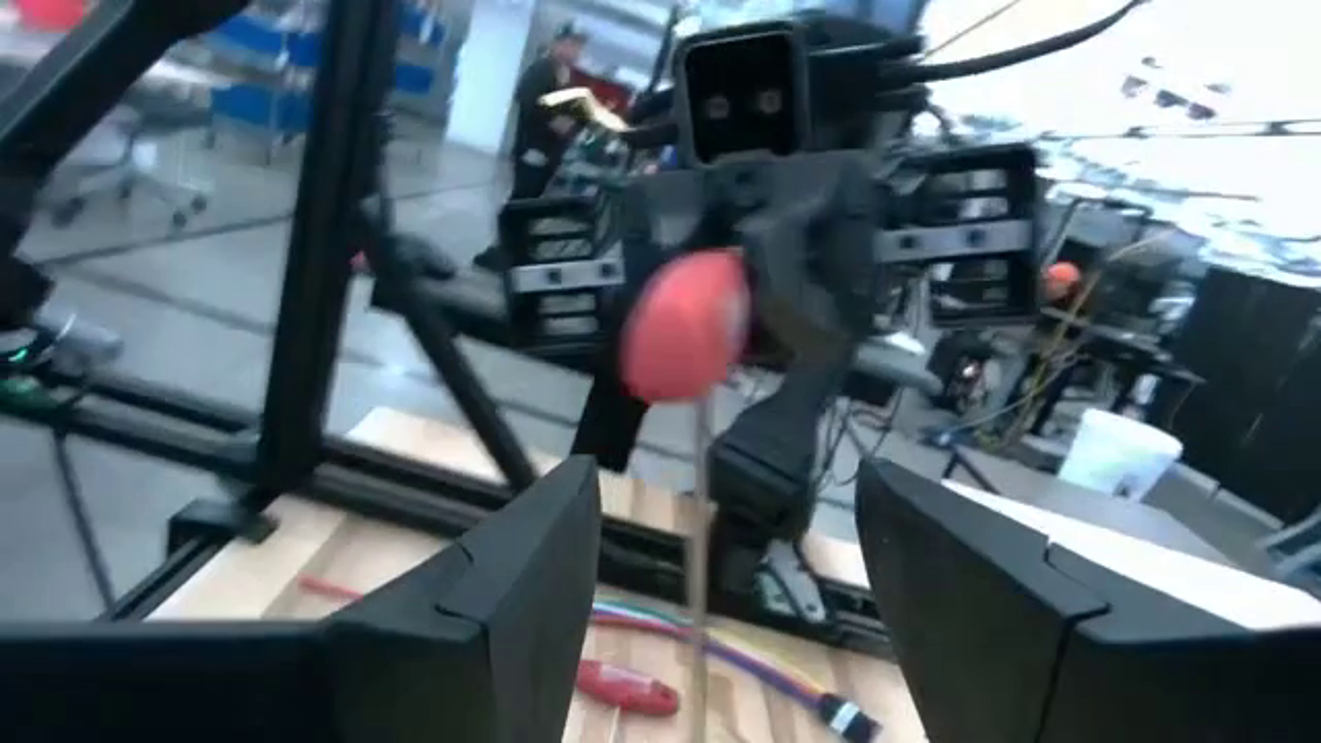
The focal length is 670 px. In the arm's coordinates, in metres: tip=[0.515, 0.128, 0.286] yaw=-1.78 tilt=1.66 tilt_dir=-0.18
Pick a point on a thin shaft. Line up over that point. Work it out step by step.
Thin shaft: at (698, 711)
Spot straight below the gripper: below the image
Error right in the image ≈ 0.096 m
Error up in the image ≈ 0.271 m
Image right, in the arm's axes = (cos(yaw), sin(yaw)) = (cos(-1.78), sin(-1.78)) = (-0.208, -0.978)
Image up, in the arm's axes = (-sin(yaw), cos(yaw)) = (0.978, -0.208)
Move = error right · image right + error up · image up = 0.096 · (-0.208, -0.978) + 0.271 · (0.978, -0.208) = (0.245, -0.150) m
New position = tip + move = (0.515, 0.128) + (0.245, -0.150) = (0.760, -0.022) m
Length of the move = √(0.245² + (-0.150)²) = 0.287 m
Lined up already (within 0.02 m)? 0.287 ≥ 0.02, so no
